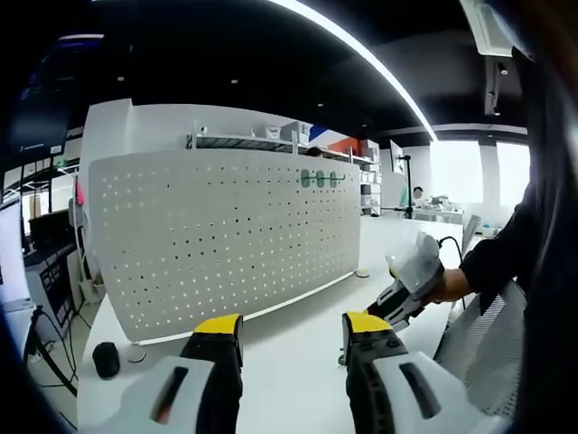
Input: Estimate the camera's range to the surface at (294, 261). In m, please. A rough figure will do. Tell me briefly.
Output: It's 0.5 m away.
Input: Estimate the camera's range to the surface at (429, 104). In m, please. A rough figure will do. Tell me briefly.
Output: It's 2.5 m away.
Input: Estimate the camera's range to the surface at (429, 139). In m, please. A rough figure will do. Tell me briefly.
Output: It's 3.9 m away.
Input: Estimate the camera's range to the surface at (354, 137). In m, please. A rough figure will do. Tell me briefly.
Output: It's 4.8 m away.
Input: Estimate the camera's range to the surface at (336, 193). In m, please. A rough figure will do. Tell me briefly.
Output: It's 0.5 m away.
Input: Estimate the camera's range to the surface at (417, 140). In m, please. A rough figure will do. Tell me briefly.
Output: It's 4.2 m away.
